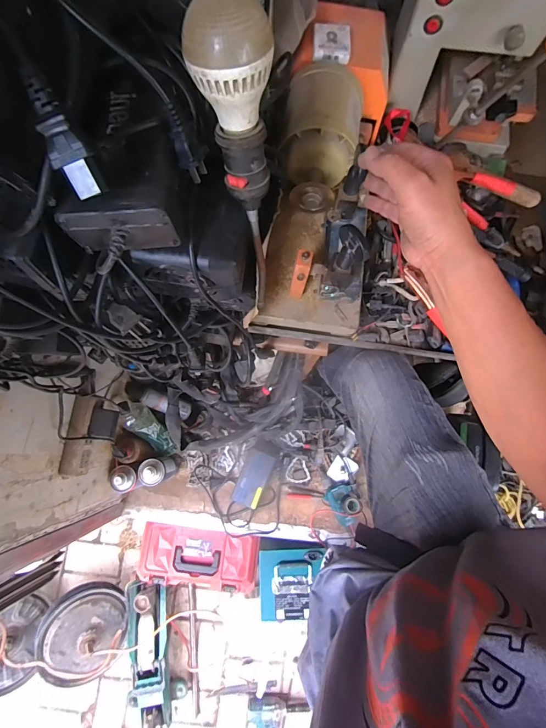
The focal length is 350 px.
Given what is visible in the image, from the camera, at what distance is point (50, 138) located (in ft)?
0.702

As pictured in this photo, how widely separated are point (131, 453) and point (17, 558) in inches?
11.82

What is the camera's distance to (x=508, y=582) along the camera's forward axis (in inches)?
11.82

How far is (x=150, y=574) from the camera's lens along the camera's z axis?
107.0 cm

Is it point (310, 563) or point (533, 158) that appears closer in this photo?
point (310, 563)

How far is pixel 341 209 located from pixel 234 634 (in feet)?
4.410

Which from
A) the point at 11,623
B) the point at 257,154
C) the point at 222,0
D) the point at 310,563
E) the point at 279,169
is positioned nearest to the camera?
the point at 222,0

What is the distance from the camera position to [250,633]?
3.913 ft

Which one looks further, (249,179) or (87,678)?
(87,678)

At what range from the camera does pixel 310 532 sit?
97.6 centimetres

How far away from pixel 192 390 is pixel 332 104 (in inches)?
23.22

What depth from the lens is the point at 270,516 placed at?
0.977m

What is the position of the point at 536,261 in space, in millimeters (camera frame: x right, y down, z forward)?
(837, -326, 1114)

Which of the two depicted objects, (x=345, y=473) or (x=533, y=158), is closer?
(x=345, y=473)

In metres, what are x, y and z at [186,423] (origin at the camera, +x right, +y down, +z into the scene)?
(-0.238, 0.163, 0.967)

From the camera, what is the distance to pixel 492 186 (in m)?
0.544

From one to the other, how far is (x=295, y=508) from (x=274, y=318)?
67.7cm

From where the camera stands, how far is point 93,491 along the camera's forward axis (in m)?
0.784

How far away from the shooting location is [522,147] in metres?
1.193

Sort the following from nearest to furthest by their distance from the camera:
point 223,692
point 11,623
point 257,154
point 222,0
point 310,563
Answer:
point 222,0
point 257,154
point 310,563
point 11,623
point 223,692

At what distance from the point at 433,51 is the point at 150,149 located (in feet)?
1.522

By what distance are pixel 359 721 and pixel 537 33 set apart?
0.770 metres

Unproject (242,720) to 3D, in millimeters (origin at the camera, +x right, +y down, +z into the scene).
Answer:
(-98, 1149, 1133)
